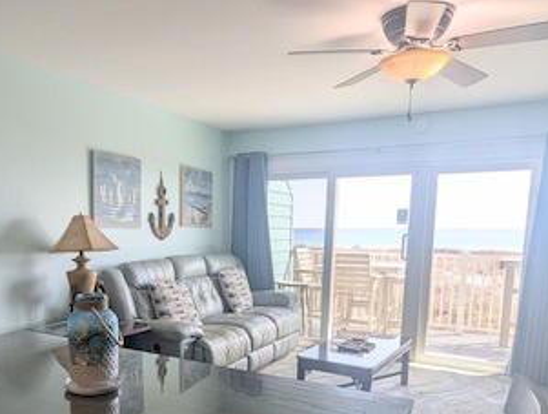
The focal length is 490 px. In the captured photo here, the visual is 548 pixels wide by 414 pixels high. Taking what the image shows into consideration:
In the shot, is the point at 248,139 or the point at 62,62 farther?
the point at 248,139

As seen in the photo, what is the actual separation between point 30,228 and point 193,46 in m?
1.53

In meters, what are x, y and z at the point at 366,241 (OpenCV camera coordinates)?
(0.88, 0.39, 5.14)

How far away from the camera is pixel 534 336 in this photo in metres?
4.24

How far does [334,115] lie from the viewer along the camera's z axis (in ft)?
15.9

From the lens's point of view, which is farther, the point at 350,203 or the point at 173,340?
the point at 350,203

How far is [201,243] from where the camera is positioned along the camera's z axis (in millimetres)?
5095

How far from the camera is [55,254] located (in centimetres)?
318

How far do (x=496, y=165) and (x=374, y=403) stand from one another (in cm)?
364

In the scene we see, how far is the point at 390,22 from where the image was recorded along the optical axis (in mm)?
2581

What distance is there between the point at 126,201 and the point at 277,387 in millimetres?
2720

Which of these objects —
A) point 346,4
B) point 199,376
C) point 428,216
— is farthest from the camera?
point 428,216

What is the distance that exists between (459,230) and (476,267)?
15.8 inches

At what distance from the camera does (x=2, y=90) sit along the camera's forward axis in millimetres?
2876

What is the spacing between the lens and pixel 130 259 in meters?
4.03

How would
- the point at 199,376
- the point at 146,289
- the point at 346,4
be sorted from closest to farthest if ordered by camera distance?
the point at 199,376 < the point at 346,4 < the point at 146,289

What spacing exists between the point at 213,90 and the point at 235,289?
1.80 meters

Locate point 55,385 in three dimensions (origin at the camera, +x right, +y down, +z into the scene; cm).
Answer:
(-74, 60, 148)

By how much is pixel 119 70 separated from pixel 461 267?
3.53 m

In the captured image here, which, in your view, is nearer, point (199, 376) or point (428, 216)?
point (199, 376)

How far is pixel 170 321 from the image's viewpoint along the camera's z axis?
3313mm

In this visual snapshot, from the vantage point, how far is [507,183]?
468cm

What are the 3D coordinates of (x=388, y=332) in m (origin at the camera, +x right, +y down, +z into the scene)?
(1.13, 1.32, 5.08)
